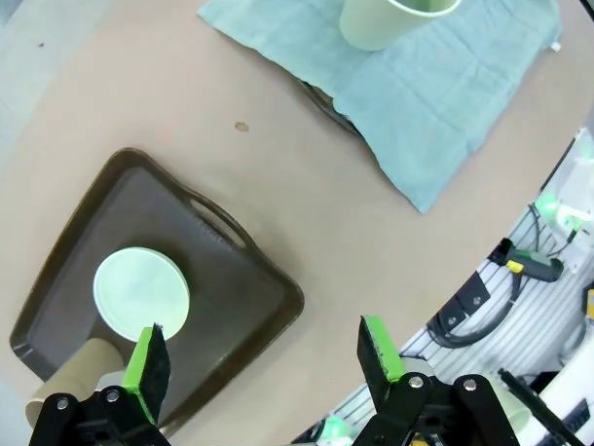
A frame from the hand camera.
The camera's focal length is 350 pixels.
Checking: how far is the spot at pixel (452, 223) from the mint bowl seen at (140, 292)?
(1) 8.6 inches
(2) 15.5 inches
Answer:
(2)
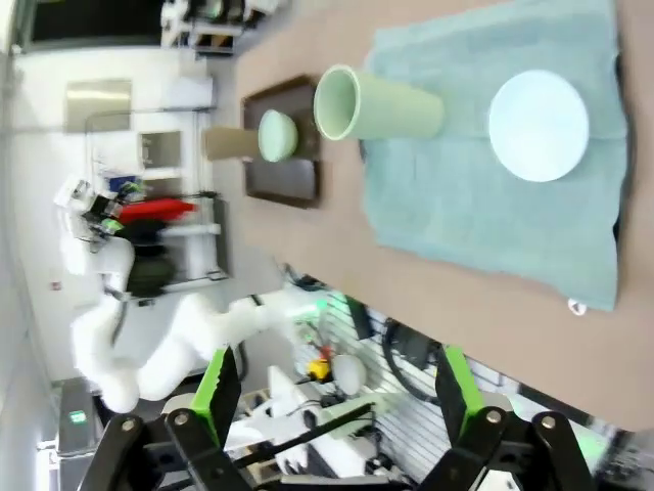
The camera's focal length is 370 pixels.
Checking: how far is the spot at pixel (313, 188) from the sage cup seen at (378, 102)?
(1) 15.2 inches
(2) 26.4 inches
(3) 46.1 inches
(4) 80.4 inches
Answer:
(1)
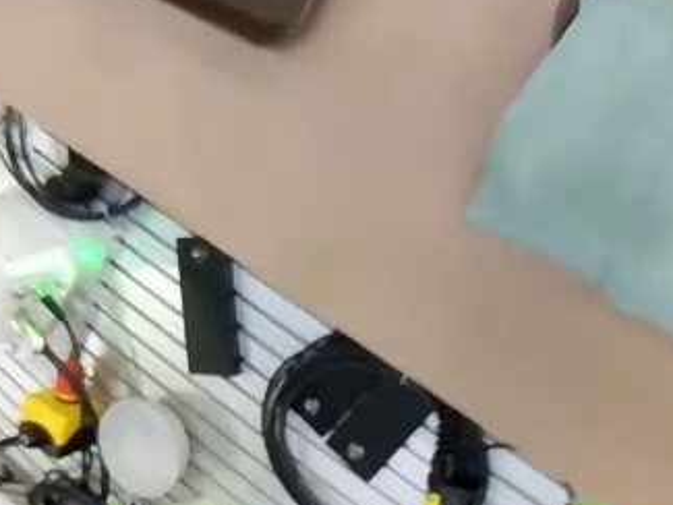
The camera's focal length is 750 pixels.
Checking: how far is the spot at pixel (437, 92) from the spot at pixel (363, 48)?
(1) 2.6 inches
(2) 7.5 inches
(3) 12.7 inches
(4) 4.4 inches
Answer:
(1)
